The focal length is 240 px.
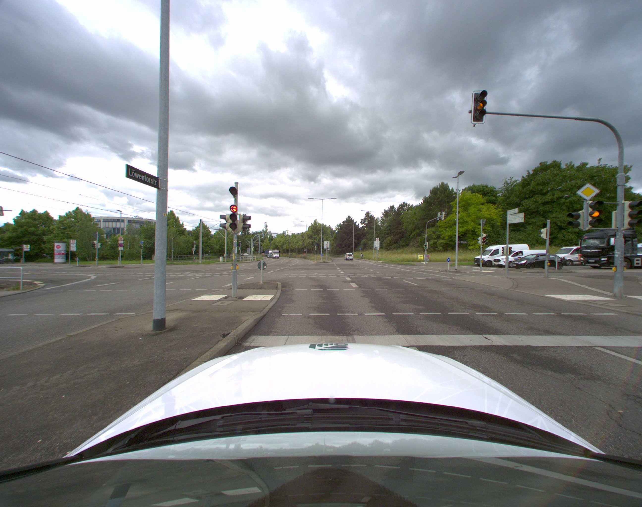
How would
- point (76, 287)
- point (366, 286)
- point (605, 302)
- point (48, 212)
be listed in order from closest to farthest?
point (605, 302)
point (366, 286)
point (76, 287)
point (48, 212)

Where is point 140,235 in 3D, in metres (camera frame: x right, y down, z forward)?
(-42.59, -3.73, 55.28)

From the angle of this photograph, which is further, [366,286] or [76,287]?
[76,287]

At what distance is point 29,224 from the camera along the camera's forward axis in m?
52.1

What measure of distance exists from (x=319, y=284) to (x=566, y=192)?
51.5 meters

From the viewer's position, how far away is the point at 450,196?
51417 mm

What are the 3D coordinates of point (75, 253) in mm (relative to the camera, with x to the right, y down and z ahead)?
(-46497, 230, 44612)

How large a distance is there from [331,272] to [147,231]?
57703 mm

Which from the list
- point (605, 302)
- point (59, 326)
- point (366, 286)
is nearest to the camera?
point (59, 326)

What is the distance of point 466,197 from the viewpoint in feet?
154

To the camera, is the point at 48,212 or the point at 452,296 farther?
the point at 48,212

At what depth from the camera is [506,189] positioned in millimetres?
52271

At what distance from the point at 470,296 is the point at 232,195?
869 cm

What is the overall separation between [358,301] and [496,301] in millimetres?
4251

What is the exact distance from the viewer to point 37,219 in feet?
176

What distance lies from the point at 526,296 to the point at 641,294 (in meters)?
3.91

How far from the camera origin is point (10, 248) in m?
50.0

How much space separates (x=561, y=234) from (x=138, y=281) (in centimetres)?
5806

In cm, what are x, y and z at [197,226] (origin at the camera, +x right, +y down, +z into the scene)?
(-3759, -743, 7065)

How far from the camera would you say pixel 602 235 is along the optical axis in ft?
71.3

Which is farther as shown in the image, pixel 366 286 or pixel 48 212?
pixel 48 212

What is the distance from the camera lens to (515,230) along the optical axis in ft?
153

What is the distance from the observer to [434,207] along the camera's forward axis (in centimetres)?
5165
